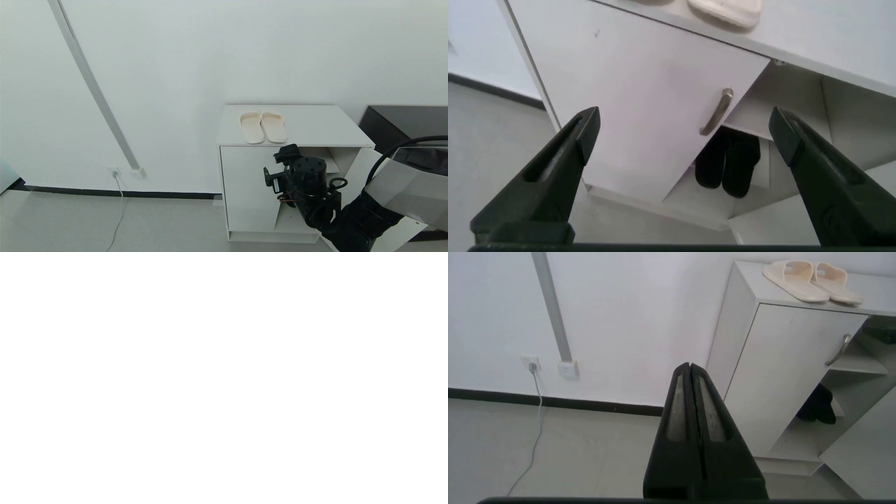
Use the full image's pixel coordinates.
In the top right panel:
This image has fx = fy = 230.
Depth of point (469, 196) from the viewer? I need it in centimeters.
86.7 cm
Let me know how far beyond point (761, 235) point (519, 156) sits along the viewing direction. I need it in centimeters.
33.4 cm
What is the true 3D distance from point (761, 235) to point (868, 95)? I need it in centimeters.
43.6 cm
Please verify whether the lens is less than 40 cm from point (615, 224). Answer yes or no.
no
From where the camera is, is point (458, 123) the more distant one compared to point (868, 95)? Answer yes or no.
yes
